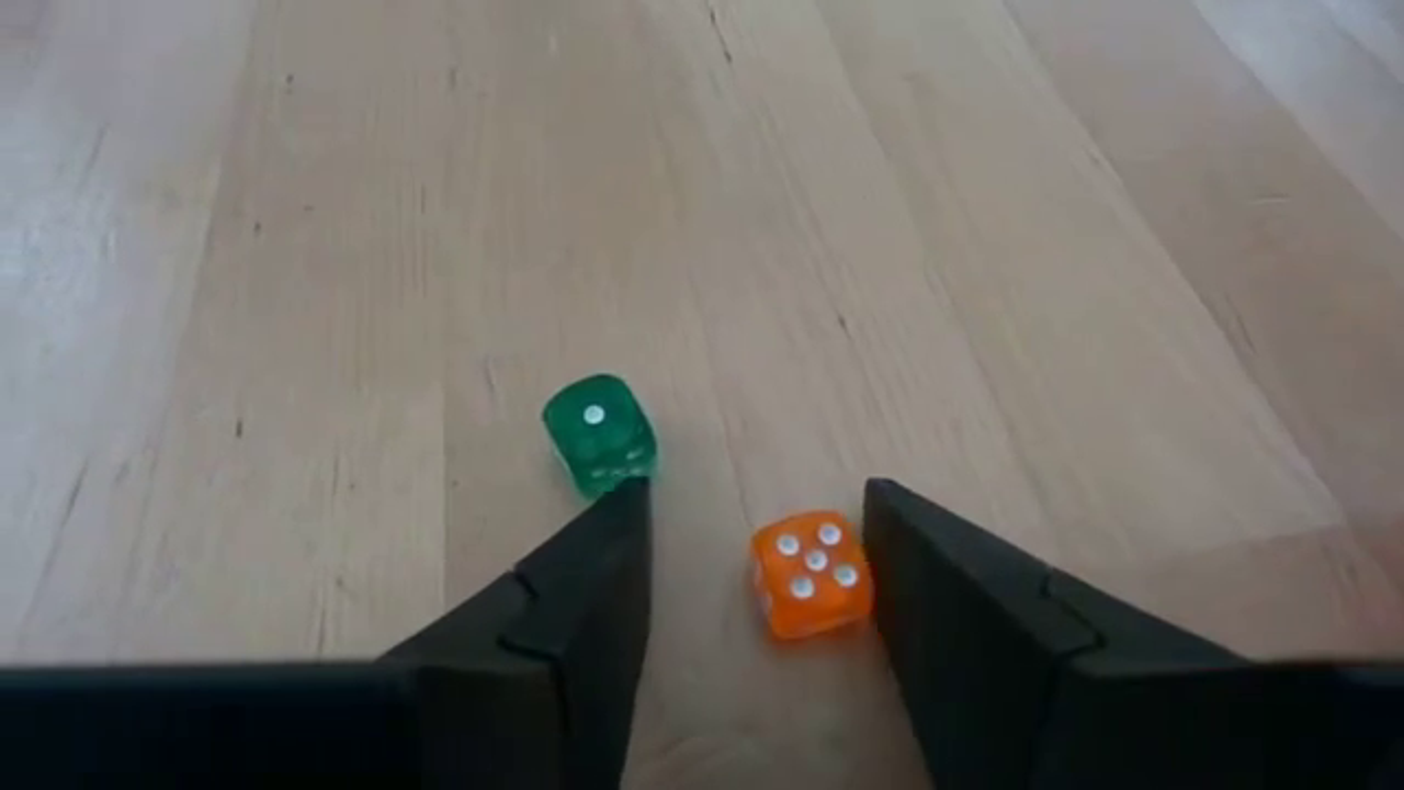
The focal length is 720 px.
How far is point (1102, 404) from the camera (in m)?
0.114
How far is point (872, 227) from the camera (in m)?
0.131
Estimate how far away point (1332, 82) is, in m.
0.149
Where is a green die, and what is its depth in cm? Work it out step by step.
Position in the image: (597, 424)
Edge pixels: (557, 452), (643, 415)
Size in pixels = sqrt((643 - 557)^2 + (452 - 415)^2) = 94 px
True size: about 1.3 cm
Depth = focal length * true size / size in pixels = 720 * 1.3 / 94 = 10.0 cm
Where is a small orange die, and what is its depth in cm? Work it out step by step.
Position in the image: (806, 549)
Edge pixels: (794, 515), (827, 629)
Size in pixels = sqrt((827 - 794)^2 + (629 - 515)^2) = 119 px
True size: about 1.6 cm
Depth = focal length * true size / size in pixels = 720 * 1.6 / 119 = 9.7 cm
